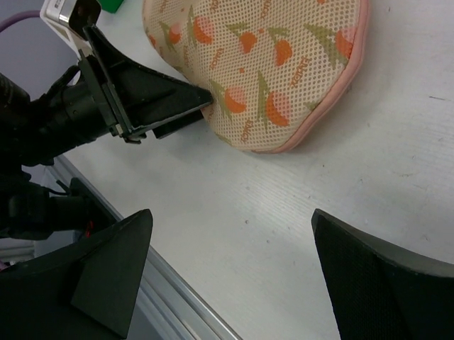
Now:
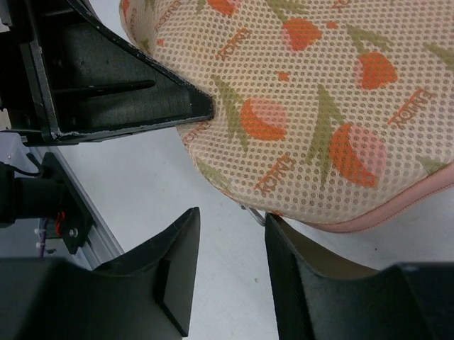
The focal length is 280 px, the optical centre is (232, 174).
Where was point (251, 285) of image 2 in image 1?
[241, 230]
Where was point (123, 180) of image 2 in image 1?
[134, 180]
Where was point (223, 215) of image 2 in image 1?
[213, 182]
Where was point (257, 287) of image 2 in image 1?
[246, 229]
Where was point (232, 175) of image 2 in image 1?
moved
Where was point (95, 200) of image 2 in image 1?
[113, 204]
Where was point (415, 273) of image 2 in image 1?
on the gripper
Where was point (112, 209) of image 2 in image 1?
[128, 207]
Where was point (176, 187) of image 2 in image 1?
[175, 172]
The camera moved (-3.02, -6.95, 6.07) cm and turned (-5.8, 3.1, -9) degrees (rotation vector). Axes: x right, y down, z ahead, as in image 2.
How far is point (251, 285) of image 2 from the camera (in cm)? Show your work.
In image 1: (241, 230)
Lens distortion: small
Without the rotation = (241, 230) rotated by (5.8, -3.1, 9) degrees = (219, 201)
Parallax in y = 201 - 285 = -84 px
Pixels from centre = 201 - 174 = 27 px
Depth = (focal length * move down - pixels from centre * move ahead) / parallax = (280 * (-6.95) - 27 * 6.07) / (-84) = (-1946 - 163.89) / (-84) = -2109.89 / (-84) = 25.1 cm
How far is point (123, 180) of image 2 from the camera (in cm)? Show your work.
In image 1: (134, 180)
Lens distortion: small
Without the rotation = (134, 180) rotated by (5.8, -3.1, 9) degrees = (119, 134)
Parallax in y = 134 - 180 = -46 px
Pixels from centre = 134 - 174 = -40 px
Depth = (focal length * move down - pixels from centre * move ahead) / parallax = (280 * (-6.95) - (-40) * 6.07) / (-46) = (-1946 - (-242.8)) / (-46) = -1703.2 / (-46) = 37.0 cm
